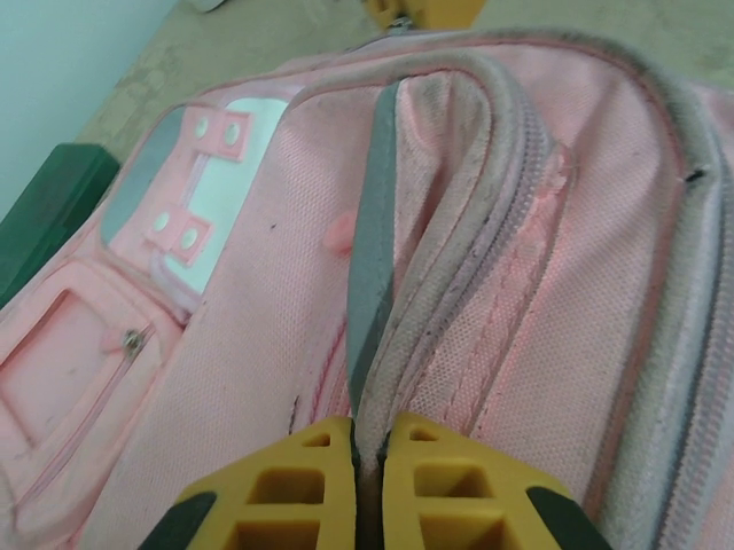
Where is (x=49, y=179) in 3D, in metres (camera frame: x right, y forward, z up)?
(-0.295, 0.417, 0.088)

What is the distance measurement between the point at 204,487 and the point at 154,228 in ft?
0.75

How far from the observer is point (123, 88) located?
51.3 cm

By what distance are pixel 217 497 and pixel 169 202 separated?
0.23 m

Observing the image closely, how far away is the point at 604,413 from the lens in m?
0.10

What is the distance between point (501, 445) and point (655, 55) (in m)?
0.33

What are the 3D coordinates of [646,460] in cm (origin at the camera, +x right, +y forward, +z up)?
(5.9, 9.2, -3.9)

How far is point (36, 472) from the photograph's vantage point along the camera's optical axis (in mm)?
215

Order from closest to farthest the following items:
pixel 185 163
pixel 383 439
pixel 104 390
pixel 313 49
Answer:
1. pixel 383 439
2. pixel 104 390
3. pixel 185 163
4. pixel 313 49

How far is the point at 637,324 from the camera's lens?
0.10m

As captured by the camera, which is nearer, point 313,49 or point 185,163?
point 185,163

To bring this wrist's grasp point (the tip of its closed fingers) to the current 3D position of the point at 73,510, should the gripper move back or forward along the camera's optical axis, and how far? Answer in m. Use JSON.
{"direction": "forward", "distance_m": 0.101}

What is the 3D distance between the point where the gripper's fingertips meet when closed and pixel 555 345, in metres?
0.05

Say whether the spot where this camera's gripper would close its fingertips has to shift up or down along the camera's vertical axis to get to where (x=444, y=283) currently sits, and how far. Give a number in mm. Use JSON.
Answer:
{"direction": "up", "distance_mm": 32}

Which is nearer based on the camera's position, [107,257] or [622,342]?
[622,342]

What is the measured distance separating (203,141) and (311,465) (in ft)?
0.78

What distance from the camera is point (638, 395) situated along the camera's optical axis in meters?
0.10

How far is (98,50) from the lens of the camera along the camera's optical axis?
547 millimetres

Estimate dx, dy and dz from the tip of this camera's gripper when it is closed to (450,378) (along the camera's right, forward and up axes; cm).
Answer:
(2.0, 1.2, 0.9)

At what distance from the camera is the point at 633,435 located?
95mm

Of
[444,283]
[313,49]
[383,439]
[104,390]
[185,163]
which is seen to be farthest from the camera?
[313,49]

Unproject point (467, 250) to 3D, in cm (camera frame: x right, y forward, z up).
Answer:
(2.4, 10.3, 0.5)

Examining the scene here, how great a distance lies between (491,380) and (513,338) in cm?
1.2

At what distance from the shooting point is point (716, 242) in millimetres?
104

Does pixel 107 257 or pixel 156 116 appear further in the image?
pixel 156 116

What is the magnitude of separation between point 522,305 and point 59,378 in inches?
9.90

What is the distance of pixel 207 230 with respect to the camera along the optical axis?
0.25 m
